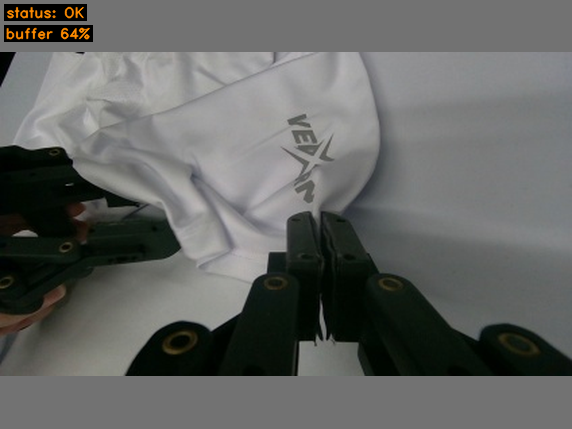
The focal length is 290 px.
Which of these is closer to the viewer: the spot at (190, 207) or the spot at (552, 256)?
I'd say the spot at (552, 256).
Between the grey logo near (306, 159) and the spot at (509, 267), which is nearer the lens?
I'd say the spot at (509, 267).
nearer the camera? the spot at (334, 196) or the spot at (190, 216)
The spot at (334, 196), by the look of it.
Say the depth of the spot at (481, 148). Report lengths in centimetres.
The camera is 10.7cm from the spot at (481, 148).
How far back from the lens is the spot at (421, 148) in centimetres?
Its depth is about 11.8cm.
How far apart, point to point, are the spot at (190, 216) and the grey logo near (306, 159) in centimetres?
Close to 5.9cm.
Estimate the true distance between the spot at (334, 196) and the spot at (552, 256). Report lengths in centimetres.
The distance is about 6.8cm.
